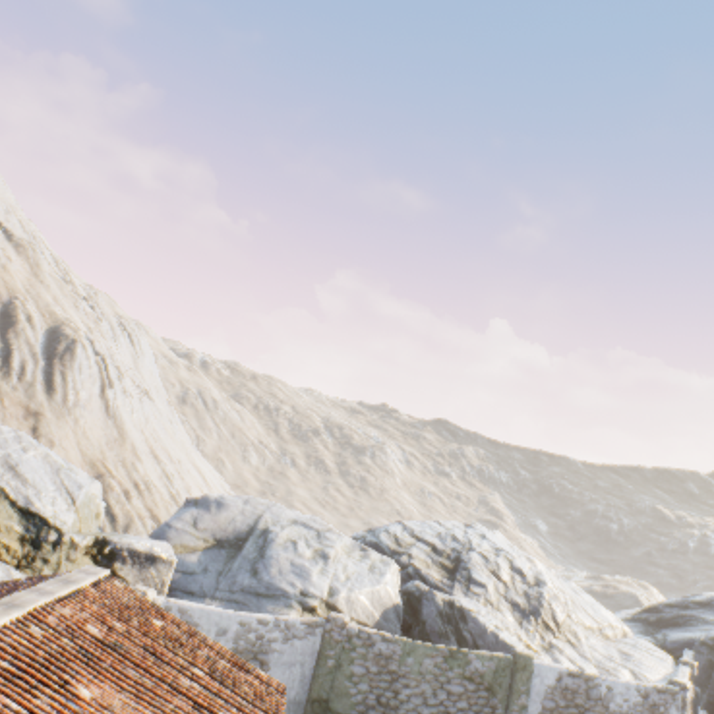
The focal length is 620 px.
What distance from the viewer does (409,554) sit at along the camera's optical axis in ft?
95.8

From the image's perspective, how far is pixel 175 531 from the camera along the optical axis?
2466cm

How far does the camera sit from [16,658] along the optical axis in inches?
328

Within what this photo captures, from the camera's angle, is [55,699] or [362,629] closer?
[55,699]

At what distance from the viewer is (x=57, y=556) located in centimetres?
1851

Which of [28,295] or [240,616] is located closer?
[240,616]

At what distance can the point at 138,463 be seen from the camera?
44.5 m

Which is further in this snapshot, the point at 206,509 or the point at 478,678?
the point at 206,509

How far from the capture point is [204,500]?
87.9ft

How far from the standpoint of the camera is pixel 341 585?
75.6 ft

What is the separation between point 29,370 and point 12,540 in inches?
1084

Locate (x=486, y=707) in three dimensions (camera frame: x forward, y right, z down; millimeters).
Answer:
(20247, 4351, 11239)

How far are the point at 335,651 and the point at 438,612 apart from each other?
528cm

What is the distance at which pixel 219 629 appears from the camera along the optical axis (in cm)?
1955

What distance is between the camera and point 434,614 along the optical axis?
78.1ft

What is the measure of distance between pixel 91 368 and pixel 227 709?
40.5 metres

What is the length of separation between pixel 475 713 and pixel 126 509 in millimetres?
25361

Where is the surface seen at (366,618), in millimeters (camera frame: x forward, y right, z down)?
(22939, 577, 9284)

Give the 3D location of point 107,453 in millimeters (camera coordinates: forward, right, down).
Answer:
(42821, -15381, 6018)

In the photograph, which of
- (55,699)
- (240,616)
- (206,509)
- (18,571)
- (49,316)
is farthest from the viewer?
(49,316)

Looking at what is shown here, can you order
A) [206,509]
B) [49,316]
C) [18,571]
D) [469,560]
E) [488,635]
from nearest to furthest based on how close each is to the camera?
[18,571] < [488,635] < [206,509] < [469,560] < [49,316]

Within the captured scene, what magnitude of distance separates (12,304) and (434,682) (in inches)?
1557

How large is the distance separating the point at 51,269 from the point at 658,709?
5533 centimetres
